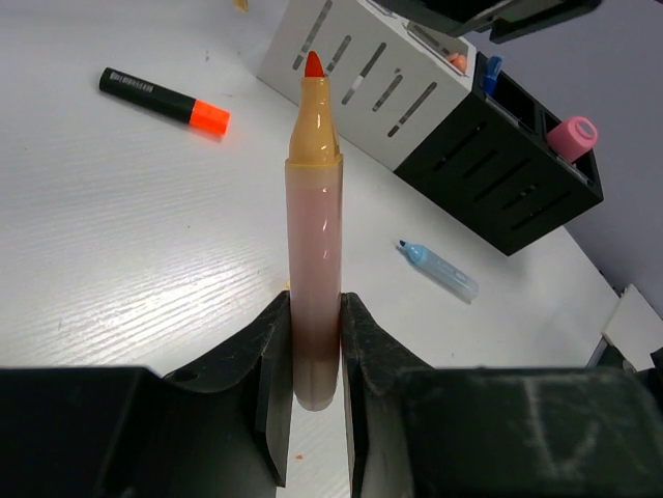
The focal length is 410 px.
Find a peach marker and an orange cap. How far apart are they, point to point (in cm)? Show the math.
Peach marker: at (314, 165), depth ~ 9.9 cm
Orange cap: at (208, 118), depth ~ 35.5 cm
Difference in the image plane ~ 14.4 cm
Depth difference = 35.5 - 9.9 = 25.6 cm
Total distance = sqrt(difference in the image plane**2 + depth difference**2) = sqrt(14.4**2 + 25.6**2) = 29.4 cm
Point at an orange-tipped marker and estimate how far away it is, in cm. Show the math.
Pixel: (184, 109)
Opposite edges: (159, 113), (169, 89)
Size in the image = sqrt((169 - 159)**2 + (113 - 89)**2) = 26 px
Actual size ~ 2.2 cm
Depth = focal length * actual size / size in the image = 410 * 2.2 / 26 = 34.7 cm
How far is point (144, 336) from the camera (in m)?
0.26
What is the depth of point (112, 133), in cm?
31.5
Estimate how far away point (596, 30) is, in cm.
59.4
